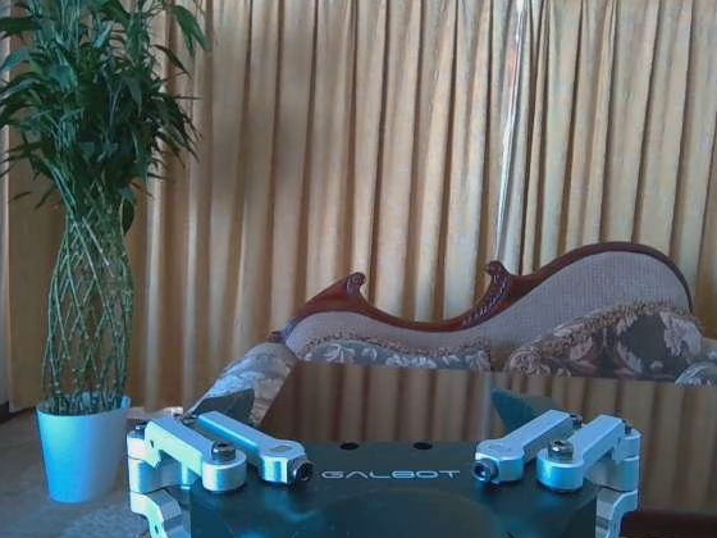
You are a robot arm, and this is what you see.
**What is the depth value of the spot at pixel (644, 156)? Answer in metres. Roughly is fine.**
~2.60 metres

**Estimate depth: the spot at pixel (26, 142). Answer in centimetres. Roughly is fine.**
~188 centimetres

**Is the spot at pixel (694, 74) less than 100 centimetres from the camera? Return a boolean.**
False

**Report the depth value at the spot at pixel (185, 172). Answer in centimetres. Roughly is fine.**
~256 centimetres

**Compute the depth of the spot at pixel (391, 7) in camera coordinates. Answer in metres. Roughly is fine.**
~2.53 metres

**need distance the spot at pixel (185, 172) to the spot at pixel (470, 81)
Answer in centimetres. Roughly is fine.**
~151 centimetres

